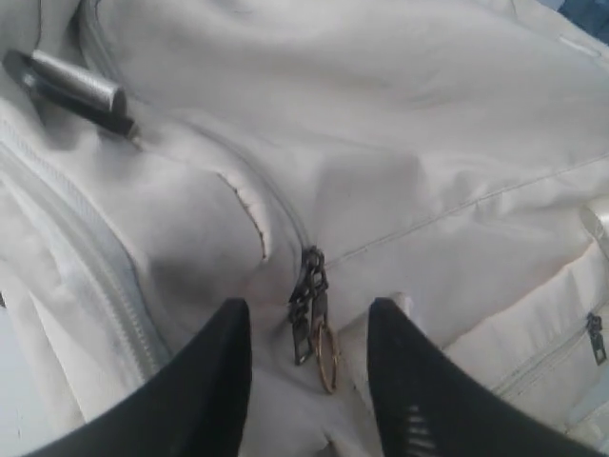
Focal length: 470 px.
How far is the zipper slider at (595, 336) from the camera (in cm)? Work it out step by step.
Real size: about 3.3 cm
Edge pixels: (592, 313), (599, 365)
Size in the image = sqrt((599 - 592)^2 + (365 - 313)^2) = 52 px
Depth = focal length * real size / size in the image = 470 * 3.3 / 52 = 29.8 cm
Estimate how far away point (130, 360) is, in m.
0.11
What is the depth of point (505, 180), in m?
0.33
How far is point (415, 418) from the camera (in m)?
0.08
